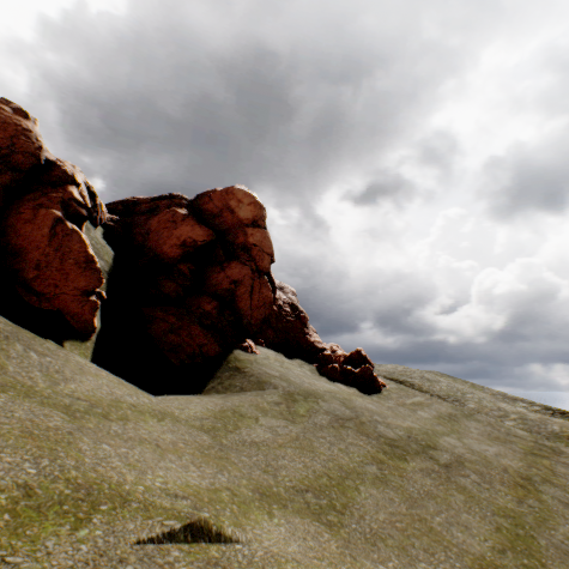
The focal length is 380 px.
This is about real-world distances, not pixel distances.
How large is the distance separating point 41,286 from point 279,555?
863 centimetres

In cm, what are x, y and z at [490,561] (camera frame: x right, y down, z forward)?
(407, 543, 746)

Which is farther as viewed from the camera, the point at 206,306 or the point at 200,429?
the point at 206,306

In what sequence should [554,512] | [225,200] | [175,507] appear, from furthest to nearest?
[225,200] > [554,512] > [175,507]

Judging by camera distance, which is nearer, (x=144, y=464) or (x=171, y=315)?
(x=144, y=464)

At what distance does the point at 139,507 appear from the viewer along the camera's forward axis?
4.62 m

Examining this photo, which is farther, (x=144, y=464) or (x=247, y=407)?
(x=247, y=407)

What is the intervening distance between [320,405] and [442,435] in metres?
4.75

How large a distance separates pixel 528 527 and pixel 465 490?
1.53 m

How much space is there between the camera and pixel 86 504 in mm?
4404

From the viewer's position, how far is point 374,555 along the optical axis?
6413mm

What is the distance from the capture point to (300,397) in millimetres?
12845

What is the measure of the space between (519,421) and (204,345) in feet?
97.6

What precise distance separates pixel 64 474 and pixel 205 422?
194 inches

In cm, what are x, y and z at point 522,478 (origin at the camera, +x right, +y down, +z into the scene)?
(749, 607, 1172)

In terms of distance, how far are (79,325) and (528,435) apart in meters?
17.1

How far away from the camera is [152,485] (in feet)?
17.9

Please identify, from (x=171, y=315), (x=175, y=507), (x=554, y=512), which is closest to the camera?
(x=175, y=507)

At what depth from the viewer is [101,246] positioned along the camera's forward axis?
14749 millimetres

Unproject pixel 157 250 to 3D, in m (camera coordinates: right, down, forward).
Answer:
(-5.71, -1.54, 17.87)

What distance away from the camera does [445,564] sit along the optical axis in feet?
22.4

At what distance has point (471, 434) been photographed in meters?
14.6

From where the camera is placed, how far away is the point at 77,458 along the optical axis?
17.3 ft
